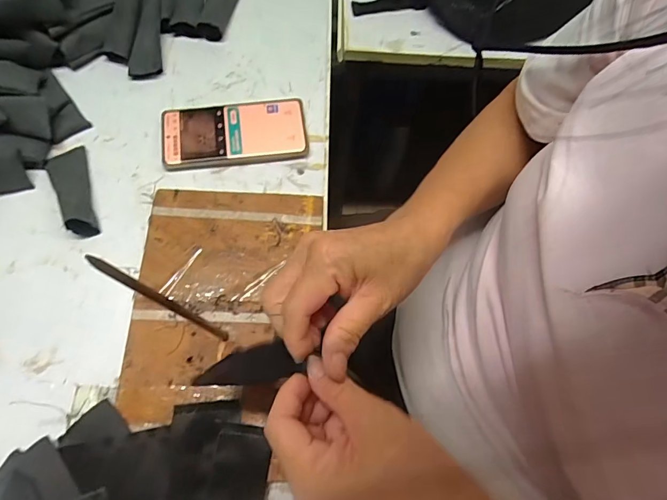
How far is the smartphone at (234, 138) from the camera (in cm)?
46.1
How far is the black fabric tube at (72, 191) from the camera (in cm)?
41.9
